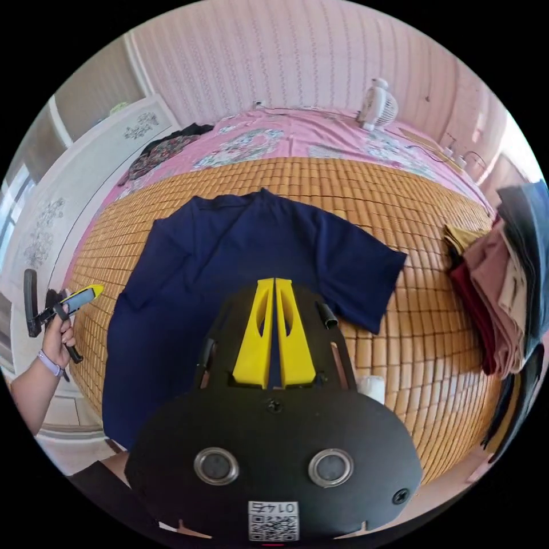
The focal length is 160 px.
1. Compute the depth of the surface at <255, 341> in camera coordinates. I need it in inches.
2.8 in
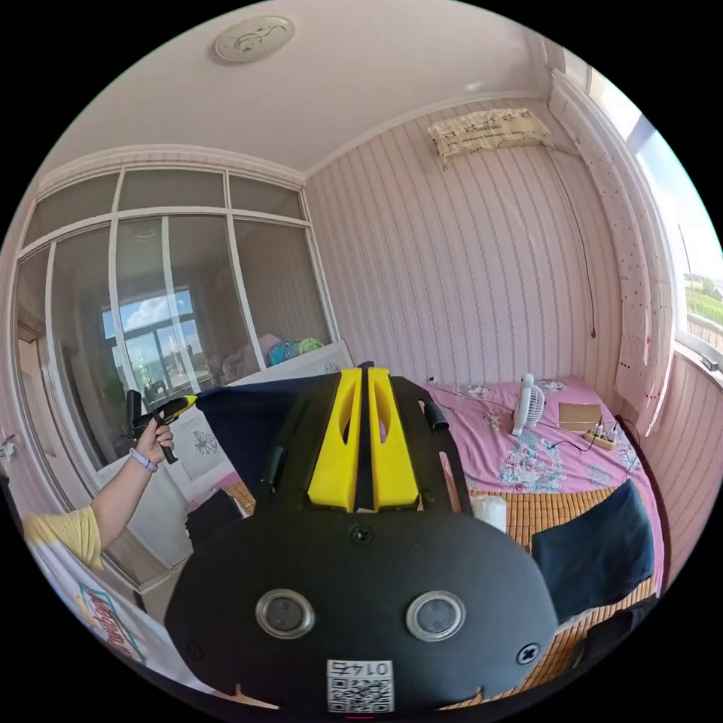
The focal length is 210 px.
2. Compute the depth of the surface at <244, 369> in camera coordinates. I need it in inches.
54.1 in
